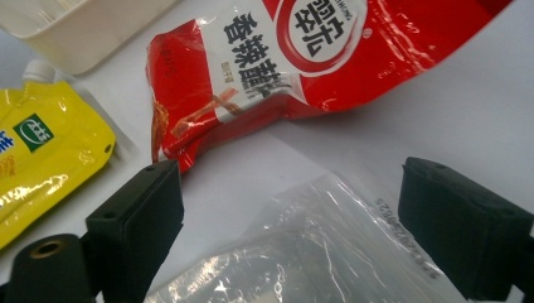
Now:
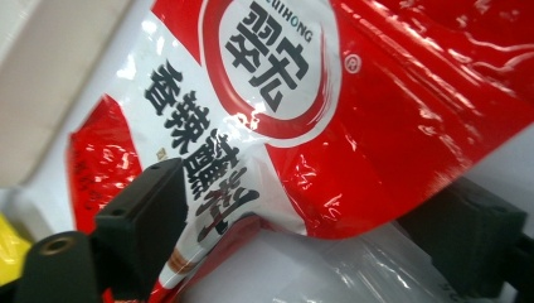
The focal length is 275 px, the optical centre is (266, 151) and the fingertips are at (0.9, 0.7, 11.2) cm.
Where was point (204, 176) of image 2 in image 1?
[253, 81]
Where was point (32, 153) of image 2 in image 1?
[101, 54]
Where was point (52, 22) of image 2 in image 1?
out of view
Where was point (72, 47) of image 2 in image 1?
out of view
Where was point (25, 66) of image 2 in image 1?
out of view
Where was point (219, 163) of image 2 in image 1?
[265, 77]
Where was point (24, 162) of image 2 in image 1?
[92, 59]
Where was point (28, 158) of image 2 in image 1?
[96, 57]
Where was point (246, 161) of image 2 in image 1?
[285, 81]
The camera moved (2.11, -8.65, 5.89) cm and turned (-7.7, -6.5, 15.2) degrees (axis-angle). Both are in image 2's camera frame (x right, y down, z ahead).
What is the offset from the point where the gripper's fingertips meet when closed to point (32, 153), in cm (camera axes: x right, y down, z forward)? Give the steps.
Same point in image 1: (101, 54)
Lens distortion: small
Without the rotation = (101, 54) rotated by (7.7, 6.5, -15.2) degrees = (111, 61)
Shift in y = 61 - 153 = -92 px
Pixels from centre = 61 - 151 = -90 px
Depth = (focal length × move down - pixels from centre × move ahead) / shift = (275 × (-8.65) - (-90) × 5.89) / (-92) = (-2378.75 - (-530.1)) / (-92) = -1848.65 / (-92) = 20.1 cm
Right of the camera ≈ -17.3 cm
Down from the camera ≈ 0.2 cm
Offset = (right, down, depth) - fingertips = (-17.3, 0.2, 20.1) - (0.9, 0.7, 11.2) = (-18.2, -0.5, 8.9) cm
If I closed now, would that point be between the fingertips? no
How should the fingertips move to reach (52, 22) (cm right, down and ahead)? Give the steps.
Same point in image 1: out of view, so can't triangulate
Depth by eye ≈ 18.1 cm
Right of the camera ≈ -14.3 cm
Down from the camera ≈ -8.6 cm
Offset = (right, down, depth) - fingertips = (-14.3, -8.6, 18.1) - (0.9, 0.7, 11.2) = (-15.2, -9.3, 6.9) cm
If I closed now, would that point be between the fingertips? no
